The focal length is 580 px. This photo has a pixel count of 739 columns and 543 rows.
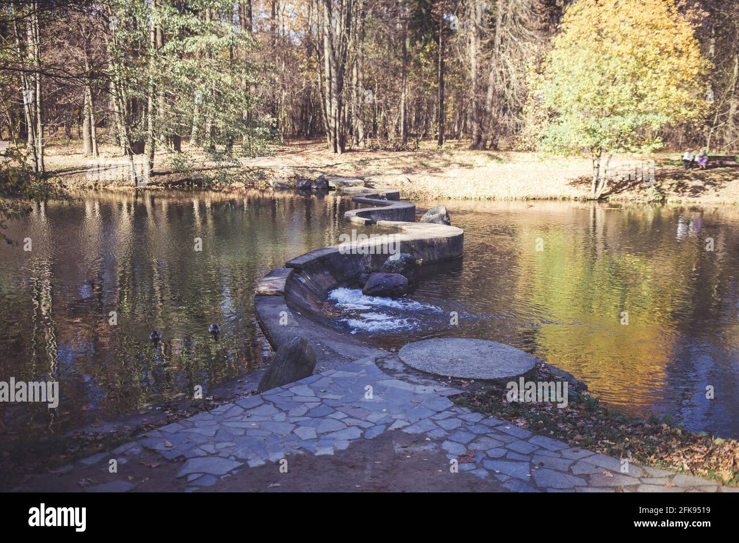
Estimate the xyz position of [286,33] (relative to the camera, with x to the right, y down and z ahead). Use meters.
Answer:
(-7.38, -21.27, 51.59)

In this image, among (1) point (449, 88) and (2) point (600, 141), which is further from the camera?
(1) point (449, 88)

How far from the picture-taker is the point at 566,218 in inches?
1022

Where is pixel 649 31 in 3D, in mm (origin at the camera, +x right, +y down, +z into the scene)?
(13449, -11537, 27781)

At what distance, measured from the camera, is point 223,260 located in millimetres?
16297

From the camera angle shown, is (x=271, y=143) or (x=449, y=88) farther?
(x=449, y=88)

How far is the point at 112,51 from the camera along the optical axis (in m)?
11.9

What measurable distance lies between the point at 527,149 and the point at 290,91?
18584 mm

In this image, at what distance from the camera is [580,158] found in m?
36.0

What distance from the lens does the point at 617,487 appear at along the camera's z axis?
4.93m

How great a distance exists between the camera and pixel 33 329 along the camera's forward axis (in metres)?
10.6

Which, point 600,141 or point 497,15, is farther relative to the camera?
point 497,15

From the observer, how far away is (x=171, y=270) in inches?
595

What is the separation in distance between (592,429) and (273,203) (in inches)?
955

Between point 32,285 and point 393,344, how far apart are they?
870cm

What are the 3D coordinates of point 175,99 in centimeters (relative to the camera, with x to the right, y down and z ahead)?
(-711, -632, 2125)

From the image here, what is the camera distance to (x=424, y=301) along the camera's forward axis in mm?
13961

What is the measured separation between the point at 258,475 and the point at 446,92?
180 ft

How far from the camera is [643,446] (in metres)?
5.79

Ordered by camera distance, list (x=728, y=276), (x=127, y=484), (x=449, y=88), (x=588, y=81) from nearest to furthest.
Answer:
(x=127, y=484) < (x=728, y=276) < (x=588, y=81) < (x=449, y=88)

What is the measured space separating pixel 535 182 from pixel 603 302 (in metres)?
21.6

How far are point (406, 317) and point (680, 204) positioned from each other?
2467cm

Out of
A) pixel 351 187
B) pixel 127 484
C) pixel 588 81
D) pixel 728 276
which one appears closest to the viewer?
pixel 127 484
